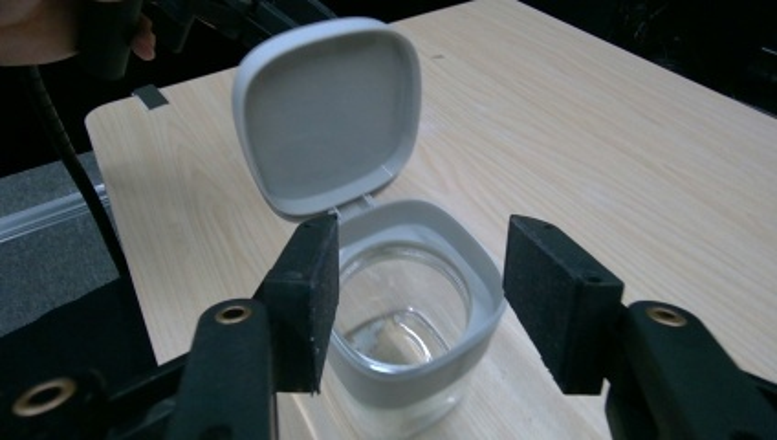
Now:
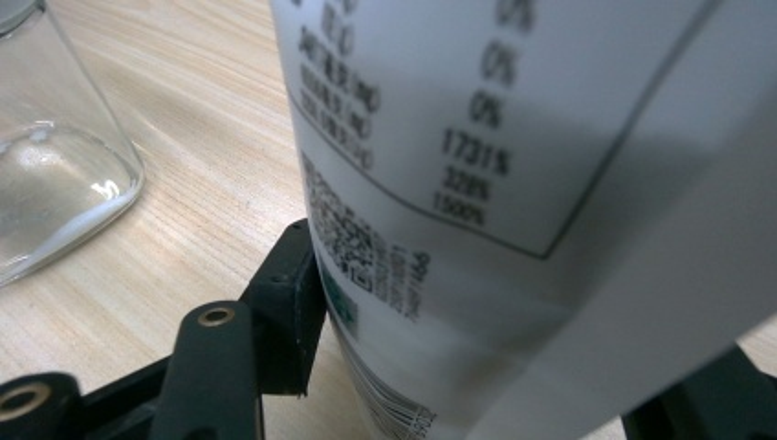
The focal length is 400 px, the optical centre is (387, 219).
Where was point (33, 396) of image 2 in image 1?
on the gripper
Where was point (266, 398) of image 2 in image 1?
on the gripper
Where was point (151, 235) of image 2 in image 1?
[470, 427]
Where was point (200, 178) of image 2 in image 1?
[498, 386]
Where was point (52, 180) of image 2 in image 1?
[409, 358]
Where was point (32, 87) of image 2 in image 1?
[384, 261]
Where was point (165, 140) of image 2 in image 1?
hidden
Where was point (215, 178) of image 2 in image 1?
[507, 389]
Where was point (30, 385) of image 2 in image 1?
on the gripper
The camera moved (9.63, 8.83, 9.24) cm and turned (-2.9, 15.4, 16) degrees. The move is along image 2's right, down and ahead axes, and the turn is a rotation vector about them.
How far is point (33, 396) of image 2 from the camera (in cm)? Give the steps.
In image 1: it moves with the camera, so can't triangulate
Depth ≈ 6.0 cm
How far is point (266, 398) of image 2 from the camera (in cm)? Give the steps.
In image 1: it moves with the camera, so can't triangulate
Depth ≈ 10.6 cm
